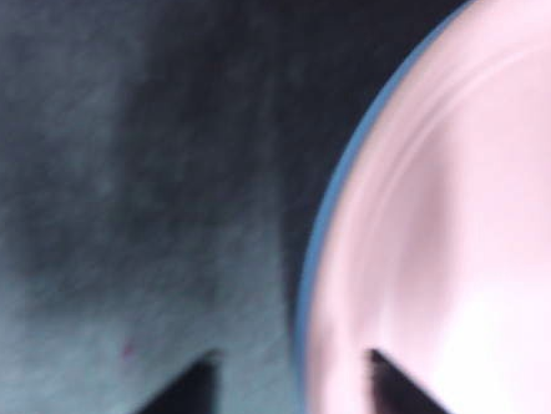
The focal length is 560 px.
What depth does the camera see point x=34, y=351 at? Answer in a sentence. Measured from the camera, point x=34, y=351 is 0.136 m away.
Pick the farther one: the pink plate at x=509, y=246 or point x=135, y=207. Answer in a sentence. Between the pink plate at x=509, y=246 and point x=135, y=207, the object deeper in the scene is the pink plate at x=509, y=246.
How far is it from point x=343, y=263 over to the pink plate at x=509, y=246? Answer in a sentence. A string stretched from point x=343, y=263 to the pink plate at x=509, y=246 would measure 0.057 m.
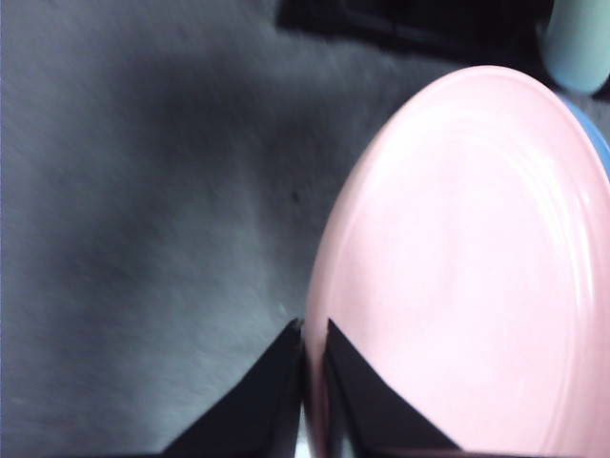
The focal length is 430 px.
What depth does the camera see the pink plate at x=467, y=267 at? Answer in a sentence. Measured from the camera, the pink plate at x=467, y=267 is 0.199 m away.
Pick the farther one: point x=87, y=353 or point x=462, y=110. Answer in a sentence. Between point x=87, y=353 and point x=462, y=110, the object deeper in the scene is point x=87, y=353.
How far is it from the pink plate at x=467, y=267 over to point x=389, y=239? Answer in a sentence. A string stretched from the pink plate at x=467, y=267 to point x=389, y=239 would measure 0.051 m.
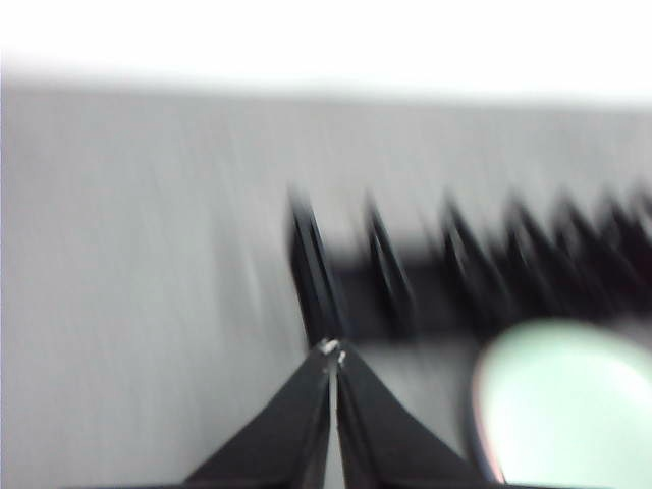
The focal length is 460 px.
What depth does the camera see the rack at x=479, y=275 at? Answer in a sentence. Measured from the camera, the rack at x=479, y=275 is 0.442 m away.
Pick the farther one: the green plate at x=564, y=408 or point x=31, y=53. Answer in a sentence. Between the green plate at x=564, y=408 and point x=31, y=53, the object deeper in the scene is point x=31, y=53.
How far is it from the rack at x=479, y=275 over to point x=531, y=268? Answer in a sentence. A string stretched from the rack at x=479, y=275 to point x=531, y=268 would measure 0.074 m.
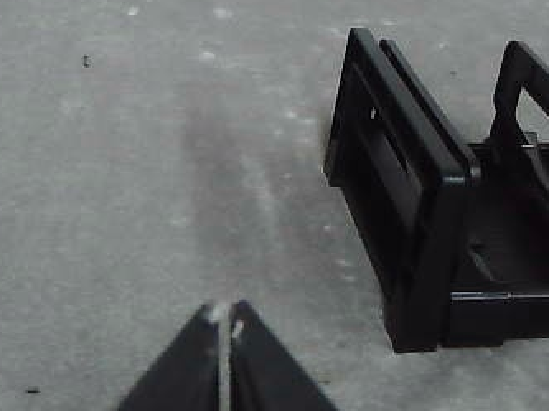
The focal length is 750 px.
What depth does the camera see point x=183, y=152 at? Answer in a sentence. Measured from the camera, point x=183, y=152 is 0.379 m away.
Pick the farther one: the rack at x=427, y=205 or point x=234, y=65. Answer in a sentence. Between the rack at x=427, y=205 and point x=234, y=65, the object deeper in the scene is point x=234, y=65.
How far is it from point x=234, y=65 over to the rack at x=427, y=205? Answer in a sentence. A string stretched from point x=234, y=65 to the rack at x=427, y=205 would measure 0.240 m.
